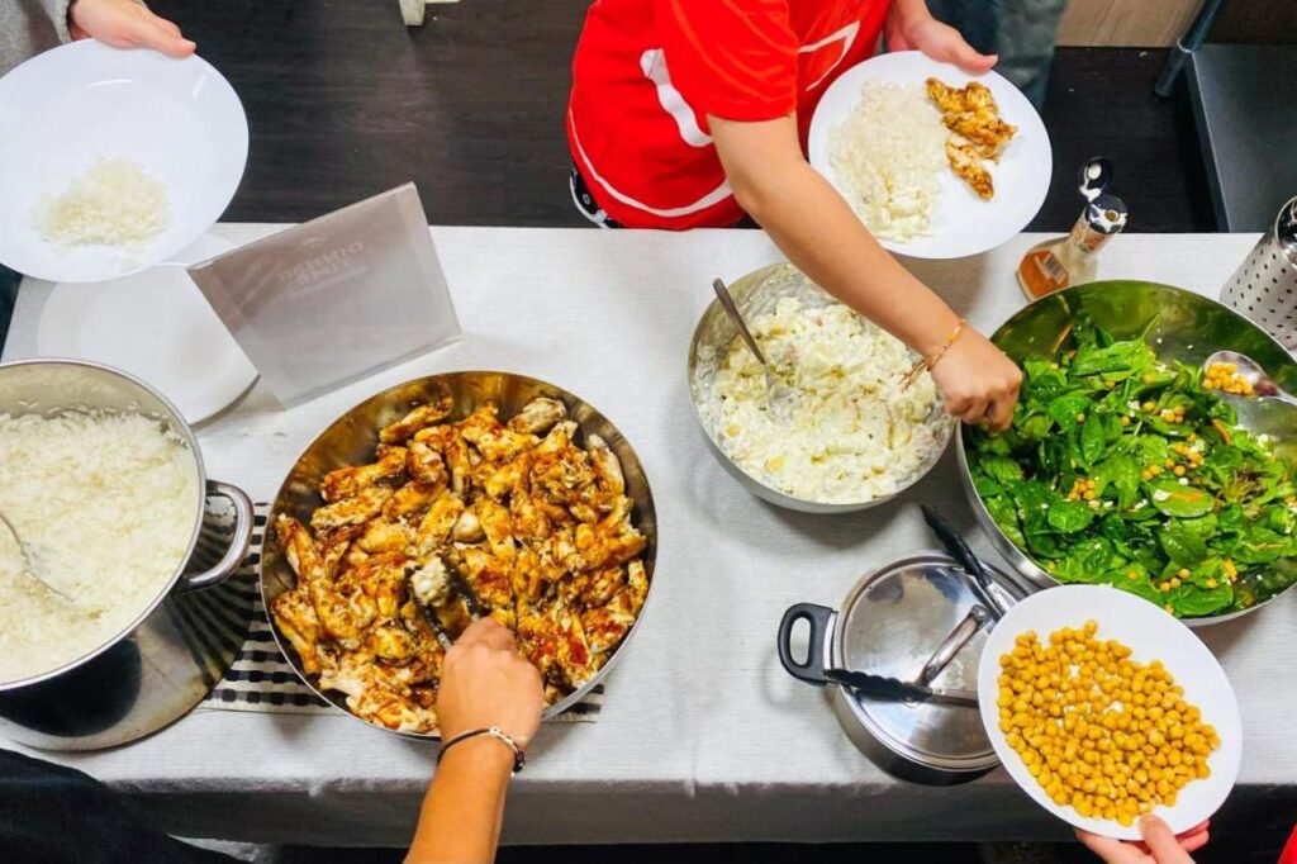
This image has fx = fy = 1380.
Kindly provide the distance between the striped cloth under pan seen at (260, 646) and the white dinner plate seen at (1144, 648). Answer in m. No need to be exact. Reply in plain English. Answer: From the striped cloth under pan seen at (260, 646) to the white dinner plate seen at (1144, 648) it is 0.9 m.
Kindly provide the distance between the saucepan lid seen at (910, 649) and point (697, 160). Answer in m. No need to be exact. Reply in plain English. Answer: From the saucepan lid seen at (910, 649) to point (697, 160) it is 0.7 m.
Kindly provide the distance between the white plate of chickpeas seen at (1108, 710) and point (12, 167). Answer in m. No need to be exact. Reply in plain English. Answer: From the white plate of chickpeas seen at (1108, 710) to point (12, 167) it is 1.2 m.
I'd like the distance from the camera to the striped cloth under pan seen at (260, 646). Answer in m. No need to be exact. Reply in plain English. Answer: The striped cloth under pan seen at (260, 646) has a depth from the camera of 1.4 m.
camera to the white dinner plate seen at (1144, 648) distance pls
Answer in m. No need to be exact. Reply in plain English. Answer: The white dinner plate seen at (1144, 648) is at a depth of 1.3 m.
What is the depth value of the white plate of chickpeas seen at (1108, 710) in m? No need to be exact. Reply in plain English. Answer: The distance between the lens and the white plate of chickpeas seen at (1108, 710) is 1.3 m.
